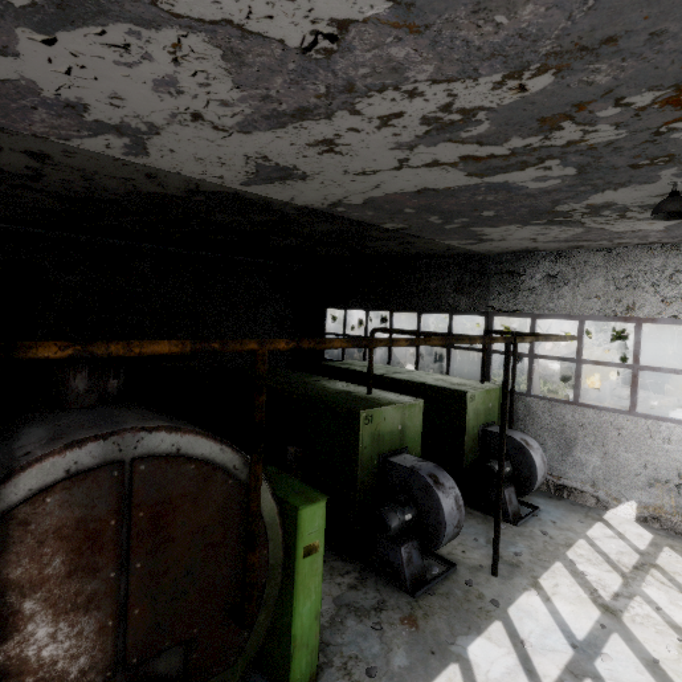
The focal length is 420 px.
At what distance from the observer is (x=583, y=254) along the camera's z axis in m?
11.6

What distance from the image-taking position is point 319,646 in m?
6.39

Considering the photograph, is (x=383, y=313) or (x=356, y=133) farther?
(x=383, y=313)

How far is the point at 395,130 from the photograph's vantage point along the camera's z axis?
15.0 feet

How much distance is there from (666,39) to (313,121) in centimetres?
301

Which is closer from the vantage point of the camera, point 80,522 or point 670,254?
point 80,522

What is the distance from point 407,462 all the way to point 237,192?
608 cm

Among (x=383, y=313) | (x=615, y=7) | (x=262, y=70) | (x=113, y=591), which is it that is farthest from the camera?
(x=383, y=313)

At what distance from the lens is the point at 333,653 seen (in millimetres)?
6287

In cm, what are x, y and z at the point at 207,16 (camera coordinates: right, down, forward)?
(-94, -229, 285)

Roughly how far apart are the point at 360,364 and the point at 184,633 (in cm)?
1132

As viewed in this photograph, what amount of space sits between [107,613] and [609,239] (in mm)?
11535

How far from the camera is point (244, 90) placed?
12.6 ft

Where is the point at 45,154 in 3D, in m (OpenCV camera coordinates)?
(-4.21, -2.67, 5.83)

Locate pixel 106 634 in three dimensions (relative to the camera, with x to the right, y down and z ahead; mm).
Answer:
(-2062, 2565, 3819)

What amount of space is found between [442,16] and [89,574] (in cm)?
512

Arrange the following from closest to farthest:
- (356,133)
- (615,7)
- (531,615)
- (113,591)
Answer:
(615,7) → (113,591) → (356,133) → (531,615)

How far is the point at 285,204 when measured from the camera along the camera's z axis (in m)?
8.13

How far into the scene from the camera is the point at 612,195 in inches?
260

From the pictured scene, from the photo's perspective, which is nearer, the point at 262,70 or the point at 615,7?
the point at 615,7

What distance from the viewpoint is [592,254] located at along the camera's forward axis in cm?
1145

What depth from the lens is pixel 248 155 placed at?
5.54 metres

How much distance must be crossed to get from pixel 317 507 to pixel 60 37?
541 cm
